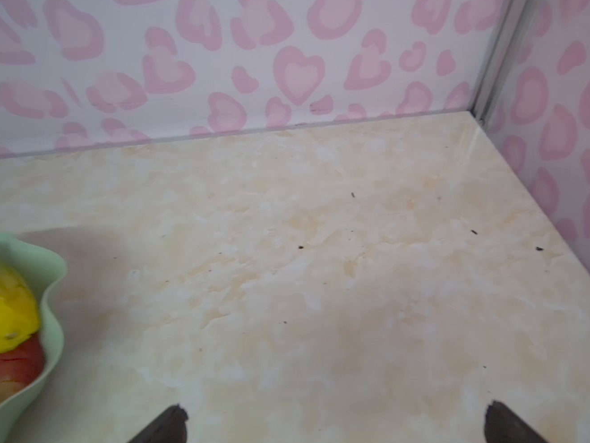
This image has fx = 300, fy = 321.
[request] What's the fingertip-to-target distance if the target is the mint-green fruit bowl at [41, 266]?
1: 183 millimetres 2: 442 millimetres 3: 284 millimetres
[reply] 3
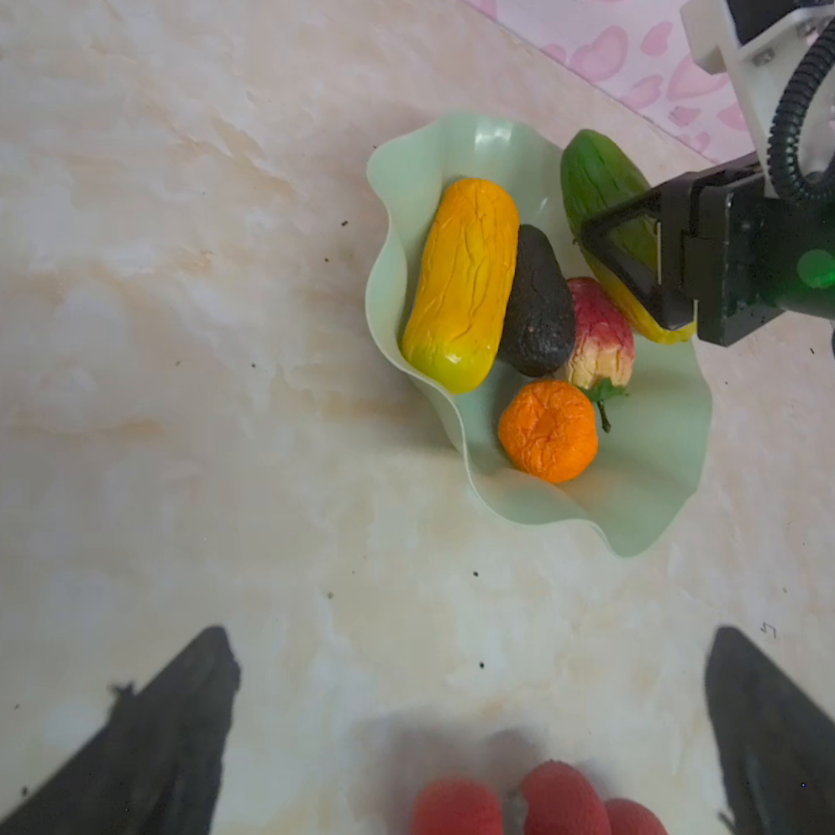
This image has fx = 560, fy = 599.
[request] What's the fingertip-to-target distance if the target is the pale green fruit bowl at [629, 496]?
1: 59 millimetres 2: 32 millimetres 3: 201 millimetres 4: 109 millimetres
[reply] 3
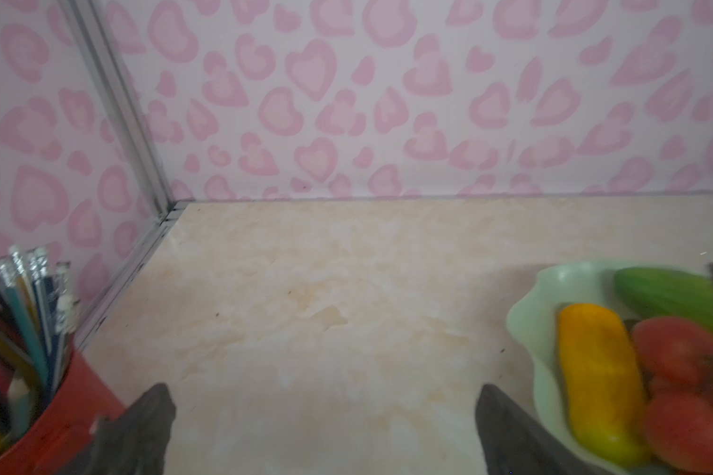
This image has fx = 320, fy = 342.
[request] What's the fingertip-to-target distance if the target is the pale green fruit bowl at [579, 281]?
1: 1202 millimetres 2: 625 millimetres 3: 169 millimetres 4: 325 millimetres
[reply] 4
